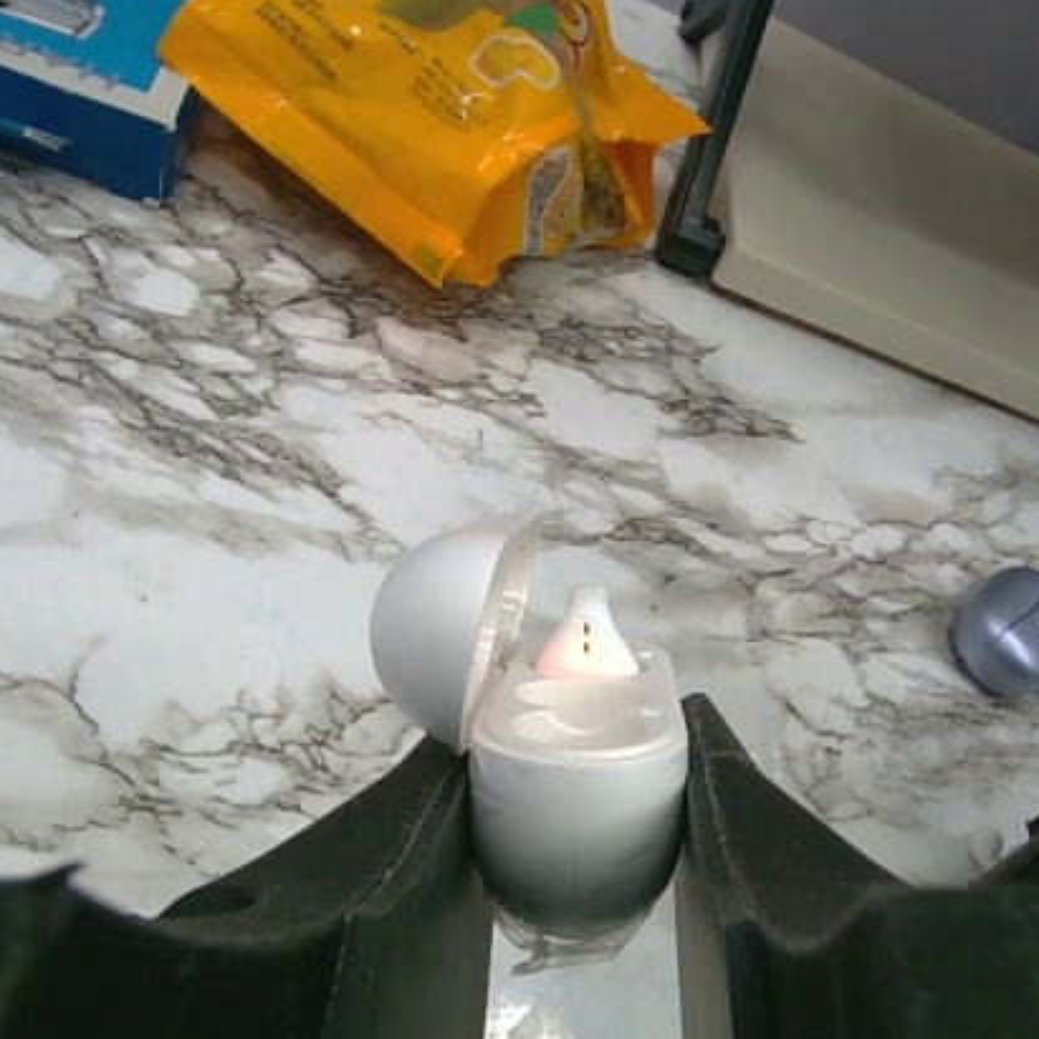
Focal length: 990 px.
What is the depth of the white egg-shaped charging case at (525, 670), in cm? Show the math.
Actual span ~ 4.5 cm
Edges: (453, 532), (648, 906)
Apparent span = sqrt((648 - 453)**2 + (906 - 532)**2) = 422 px
Distance from the camera = focal length * actual span / apparent span = 990 * 4.5 / 422 = 10.6 cm
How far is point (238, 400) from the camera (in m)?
0.321
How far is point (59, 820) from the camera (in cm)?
23.8
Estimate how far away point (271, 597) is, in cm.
29.1
